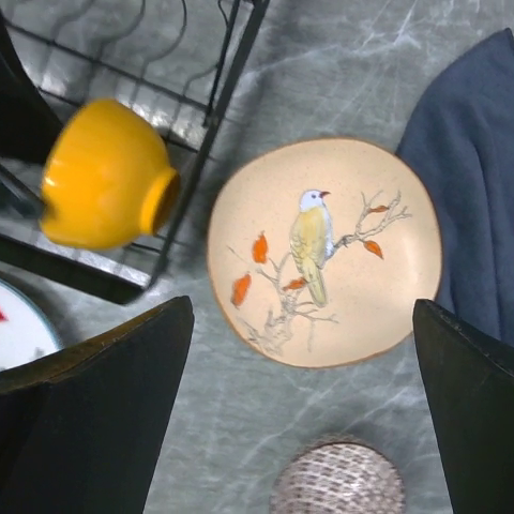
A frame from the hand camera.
Question: Moving the brown patterned bowl at (x=339, y=475) away from the photo's centre by pulling: which side is the puller on, right or left?
Answer: right

Question: Should someone behind the camera, looking the same way, grab the brown patterned bowl at (x=339, y=475) with their right or left hand if they want to reach across their body?
Answer: left

